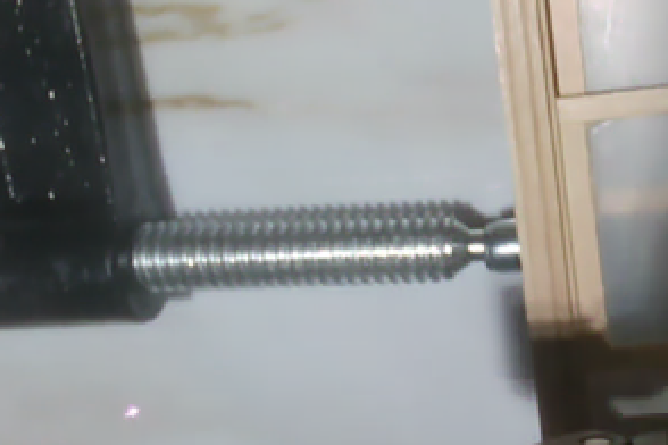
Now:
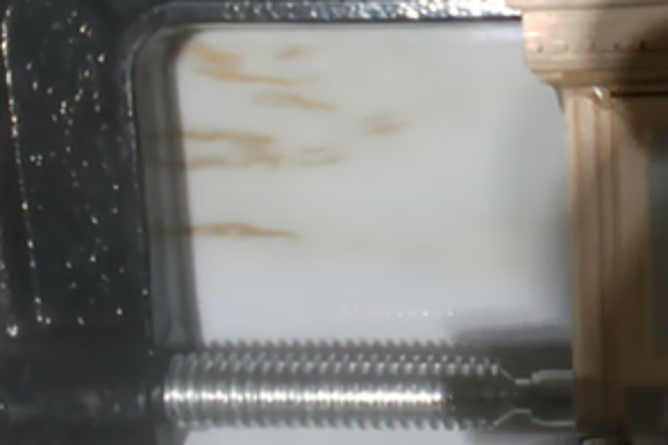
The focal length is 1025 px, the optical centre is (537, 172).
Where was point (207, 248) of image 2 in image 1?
[168, 121]
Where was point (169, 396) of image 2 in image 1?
[137, 262]
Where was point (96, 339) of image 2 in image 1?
[64, 210]
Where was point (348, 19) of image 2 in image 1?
out of view
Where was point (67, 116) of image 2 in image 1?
out of view
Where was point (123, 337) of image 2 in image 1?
[89, 207]
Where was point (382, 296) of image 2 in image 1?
[340, 159]
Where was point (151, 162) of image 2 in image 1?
[100, 36]
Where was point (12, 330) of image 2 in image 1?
out of view
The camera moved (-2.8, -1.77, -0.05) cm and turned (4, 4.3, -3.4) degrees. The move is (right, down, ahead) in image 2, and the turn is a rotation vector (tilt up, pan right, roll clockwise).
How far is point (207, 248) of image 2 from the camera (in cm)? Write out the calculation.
Match in image 1: (168, 121)
Lens distortion: small
Without the rotation = (168, 121) rotated by (-4, -4.3, 3.4) degrees = (81, 167)
Parallax in x = 81 − 207 = -126 px
Pixels from centre = 81 − 537 = -456 px
Depth = (focal length × move right − pixels from centre × move ahead) / parallax = (1025 × (-2.8) − (-456) × (-0.05)) / (-126) = (-2870 − 22.8) / (-126) = -2892.8 / (-126) = 23.0 cm
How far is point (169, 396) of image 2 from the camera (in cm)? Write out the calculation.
Match in image 1: (137, 262)
Lens distortion: small
Without the rotation = (137, 262) rotated by (-4, -4.3, 3.4) degrees = (35, 312)
Parallax in x = 35 − 169 = -134 px
Pixels from centre = 35 − 537 = -502 px
Depth = (focal length × move right − pixels from centre × move ahead) / parallax = (1025 × (-2.8) − (-502) × (-0.05)) / (-134) = (-2870 − 25.1) / (-134) = -2895.1 / (-134) = 21.6 cm
